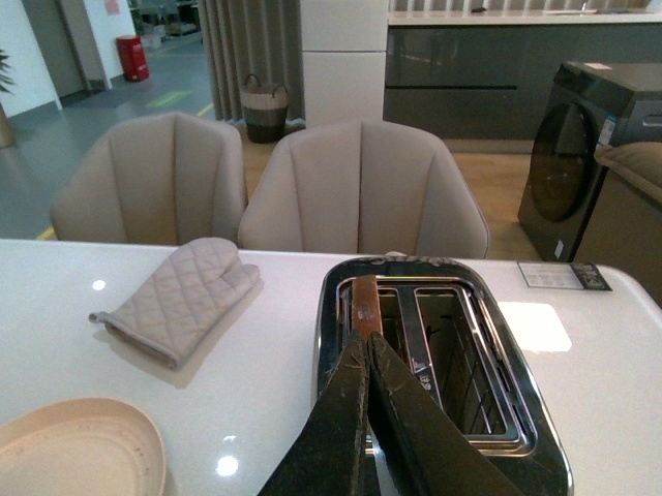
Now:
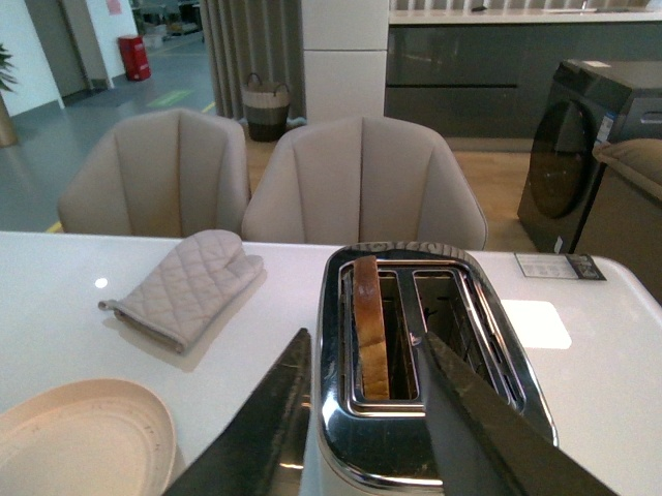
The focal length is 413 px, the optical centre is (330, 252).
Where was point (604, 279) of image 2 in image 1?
[610, 289]
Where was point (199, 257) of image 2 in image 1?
[193, 267]
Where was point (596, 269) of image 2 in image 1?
[601, 278]
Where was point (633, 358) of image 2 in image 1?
[641, 373]
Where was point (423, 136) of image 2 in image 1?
[423, 141]
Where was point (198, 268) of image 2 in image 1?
[192, 278]
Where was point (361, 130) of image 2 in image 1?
[360, 135]
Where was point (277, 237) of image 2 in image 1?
[274, 244]
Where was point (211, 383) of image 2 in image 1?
[204, 401]
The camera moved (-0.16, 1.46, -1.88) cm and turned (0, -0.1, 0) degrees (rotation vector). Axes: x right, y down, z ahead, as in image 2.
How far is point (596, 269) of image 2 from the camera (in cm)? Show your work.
In image 1: (601, 278)
Lens distortion: small
With the camera's turn undone = (601, 278) rotated by (0, 0.1, 0) degrees = (602, 278)
Shift in y = 278 - 269 = 9 px, too small to triangulate
Depth ≈ 70.7 cm
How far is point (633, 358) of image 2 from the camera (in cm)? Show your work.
In image 1: (641, 373)
Lens distortion: small
With the camera's turn undone = (641, 373) rotated by (0, 0.1, 0) degrees = (642, 373)
Shift in y = 373 - 358 = 15 px
Pixels from centre = 373 - 252 = 121 px
Depth = (focal length · move down - pixels from centre · move ahead) / shift = (413 · 1.46 - 121 · (-1.88)) / 15 = (602.98 - (-227.48)) / 15 = 830.46 / 15 = 55.4 cm
